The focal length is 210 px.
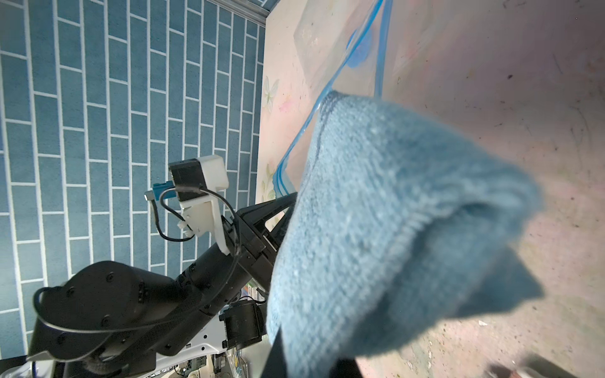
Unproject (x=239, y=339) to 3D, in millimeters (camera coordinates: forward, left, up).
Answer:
(83, 26, -52)

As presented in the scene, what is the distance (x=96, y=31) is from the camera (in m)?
0.490

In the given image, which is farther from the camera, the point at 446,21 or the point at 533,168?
the point at 446,21

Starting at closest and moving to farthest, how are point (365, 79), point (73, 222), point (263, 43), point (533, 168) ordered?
1. point (533, 168)
2. point (365, 79)
3. point (73, 222)
4. point (263, 43)

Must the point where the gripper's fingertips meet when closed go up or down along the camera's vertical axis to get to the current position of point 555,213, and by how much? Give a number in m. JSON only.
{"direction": "up", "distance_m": 0.038}

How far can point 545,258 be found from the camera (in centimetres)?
17.2

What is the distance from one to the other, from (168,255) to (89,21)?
0.567m

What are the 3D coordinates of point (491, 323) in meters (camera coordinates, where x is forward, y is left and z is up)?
(0.200, -0.176, -0.112)

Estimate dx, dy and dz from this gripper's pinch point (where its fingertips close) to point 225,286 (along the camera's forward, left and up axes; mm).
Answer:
(116, 80, -33)

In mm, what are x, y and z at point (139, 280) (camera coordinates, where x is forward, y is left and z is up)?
(157, 122, -58)

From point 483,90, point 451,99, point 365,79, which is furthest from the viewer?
point 365,79

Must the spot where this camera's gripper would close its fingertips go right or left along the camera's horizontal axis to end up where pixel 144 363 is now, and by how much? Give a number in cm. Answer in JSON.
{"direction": "left", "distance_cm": 16.7}

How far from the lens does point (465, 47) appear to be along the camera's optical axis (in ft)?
0.718

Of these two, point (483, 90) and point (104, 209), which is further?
point (104, 209)

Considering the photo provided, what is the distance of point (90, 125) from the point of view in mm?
507

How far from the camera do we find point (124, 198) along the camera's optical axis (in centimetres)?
56.5

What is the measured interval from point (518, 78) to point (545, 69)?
15mm

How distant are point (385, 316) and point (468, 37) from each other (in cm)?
27.8

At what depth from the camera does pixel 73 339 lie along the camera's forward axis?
16.5cm

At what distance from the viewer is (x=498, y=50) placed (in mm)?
197

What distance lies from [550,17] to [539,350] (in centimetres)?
25.3

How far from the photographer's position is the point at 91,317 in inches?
5.90

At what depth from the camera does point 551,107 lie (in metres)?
0.170

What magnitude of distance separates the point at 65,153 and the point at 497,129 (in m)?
0.790

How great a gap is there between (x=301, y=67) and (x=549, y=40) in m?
0.403

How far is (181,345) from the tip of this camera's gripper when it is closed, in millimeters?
207

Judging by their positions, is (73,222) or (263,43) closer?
(73,222)
